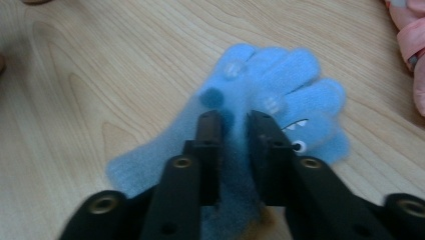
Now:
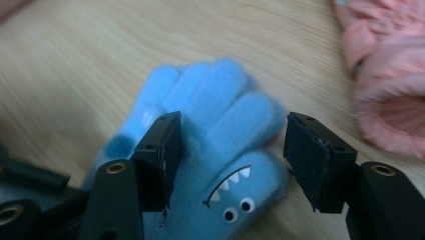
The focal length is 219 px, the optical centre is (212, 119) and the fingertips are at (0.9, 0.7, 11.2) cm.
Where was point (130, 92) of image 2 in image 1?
[197, 62]
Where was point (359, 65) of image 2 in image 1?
[414, 56]
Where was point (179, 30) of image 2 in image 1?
[242, 15]
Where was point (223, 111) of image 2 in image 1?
[300, 85]
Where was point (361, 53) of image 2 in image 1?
[420, 46]
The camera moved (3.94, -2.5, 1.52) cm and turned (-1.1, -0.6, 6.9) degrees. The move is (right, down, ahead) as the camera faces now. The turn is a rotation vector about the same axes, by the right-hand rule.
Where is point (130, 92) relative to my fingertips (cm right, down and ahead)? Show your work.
In image 1: (197, 62)
Lens distortion: small
Without the rotation = (197, 62) rotated by (1.1, 0.6, -6.9) degrees = (192, 60)
Shift in x = 192 - 130 = 62 px
Pixels from centre = 192 - 212 = -20 px
Depth = (focal length * move right - pixels from centre * move ahead) / shift = (219 * 3.94 - (-20) * 1.52) / 62 = (862.86 - (-30.4)) / 62 = 893.26 / 62 = 14.4 cm
Right of the camera = (x - centre x) * depth / focal length = (130 - 212) * 14.4 / 219 = -5.4 cm
Down from the camera = (y - centre y) * depth / focal length = (92 - 119) * 14.4 / 219 = -1.8 cm
From the fingertips = (right, down, depth) - fingertips = (-5.4, -1.8, 14.4) - (0.9, 0.7, 11.2) = (-6.3, -2.5, 3.2) cm
If I closed now, would that point be between the fingertips? no
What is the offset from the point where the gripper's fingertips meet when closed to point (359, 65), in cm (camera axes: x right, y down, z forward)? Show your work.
In image 1: (414, 56)
Lens distortion: small
Without the rotation = (414, 56) rotated by (1.1, 0.6, -6.9) degrees = (410, 26)
Shift in x = 410 - 359 = 51 px
Pixels from centre = 410 - 212 = 198 px
Depth = (focal length * move right - pixels from centre * move ahead) / shift = (219 * 3.94 - 198 * 1.52) / 51 = (862.86 - 300.96) / 51 = 561.9 / 51 = 11.0 cm
Right of the camera = (x - centre x) * depth / focal length = (359 - 212) * 11.0 / 219 = 7.4 cm
Down from the camera = (y - centre y) * depth / focal length = (65 - 119) * 11.0 / 219 = -2.7 cm
From the fingertips = (right, down, depth) - fingertips = (7.4, -2.7, 11.0) - (0.9, 0.7, 11.2) = (6.5, -3.4, -0.2) cm
If I closed now, would that point be between the fingertips? no
